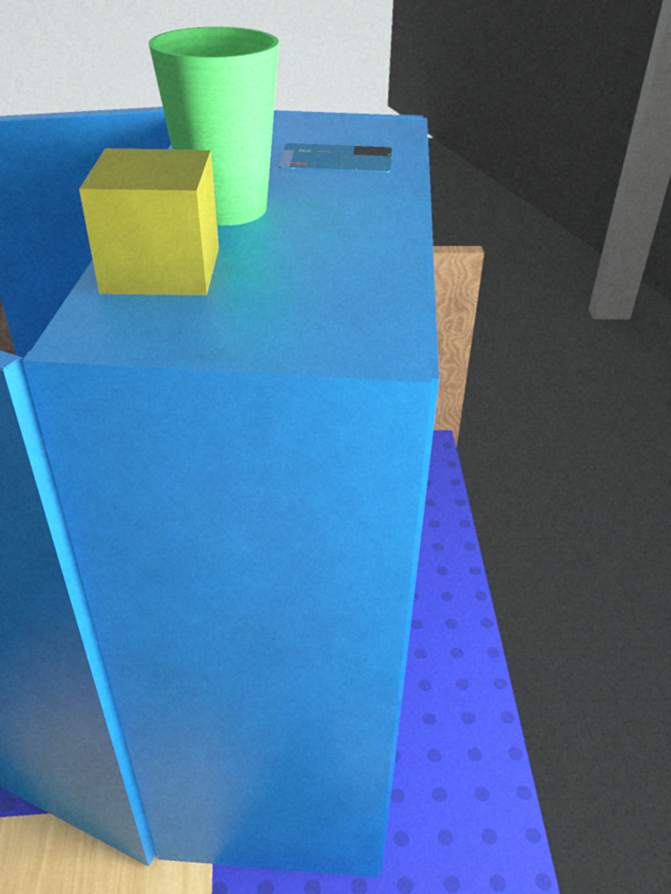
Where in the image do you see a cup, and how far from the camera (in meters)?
(222, 108), 0.481 meters

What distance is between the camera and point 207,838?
0.720 meters

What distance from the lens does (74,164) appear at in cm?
73.2

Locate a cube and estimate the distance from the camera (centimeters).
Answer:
[151, 221], 43.4 centimeters

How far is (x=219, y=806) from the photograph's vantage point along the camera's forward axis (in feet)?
2.236

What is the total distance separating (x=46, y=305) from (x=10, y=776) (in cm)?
45.9

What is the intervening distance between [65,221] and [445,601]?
2.007ft

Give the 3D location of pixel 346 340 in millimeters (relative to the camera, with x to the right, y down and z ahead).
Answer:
(6, -56, 426)

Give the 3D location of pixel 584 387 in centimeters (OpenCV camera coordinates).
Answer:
(80.9, -19.4, 262.2)

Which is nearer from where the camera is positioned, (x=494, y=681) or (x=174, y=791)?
(x=174, y=791)

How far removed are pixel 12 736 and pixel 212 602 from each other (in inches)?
12.46

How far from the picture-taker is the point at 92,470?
0.449 meters

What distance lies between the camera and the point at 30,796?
2.561ft

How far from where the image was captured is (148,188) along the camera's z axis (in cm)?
42.5

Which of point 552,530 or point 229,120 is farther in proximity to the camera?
point 552,530

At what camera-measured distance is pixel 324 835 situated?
27.57 inches

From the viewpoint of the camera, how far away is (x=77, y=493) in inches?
18.17

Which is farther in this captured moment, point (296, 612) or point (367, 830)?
point (367, 830)

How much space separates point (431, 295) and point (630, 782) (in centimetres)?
143.2
